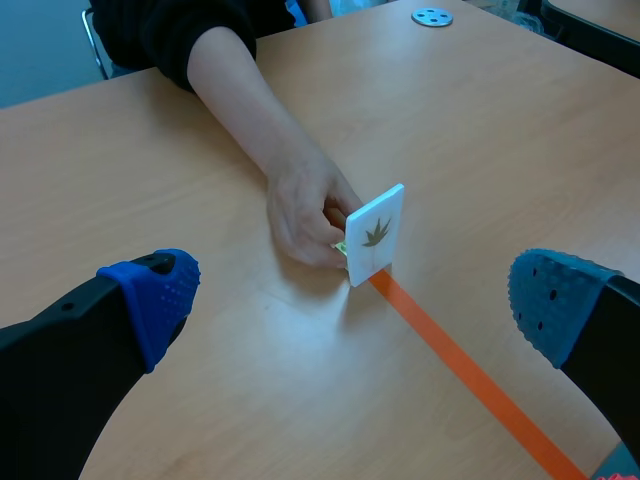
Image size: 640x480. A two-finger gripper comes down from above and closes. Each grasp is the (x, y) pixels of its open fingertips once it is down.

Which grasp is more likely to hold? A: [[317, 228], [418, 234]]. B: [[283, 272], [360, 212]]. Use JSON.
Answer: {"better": "A", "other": "slips"}

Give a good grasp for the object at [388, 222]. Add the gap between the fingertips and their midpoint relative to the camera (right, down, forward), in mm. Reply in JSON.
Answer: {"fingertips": [[336, 254], [404, 205]], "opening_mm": 78, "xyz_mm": [38, -15, 314]}

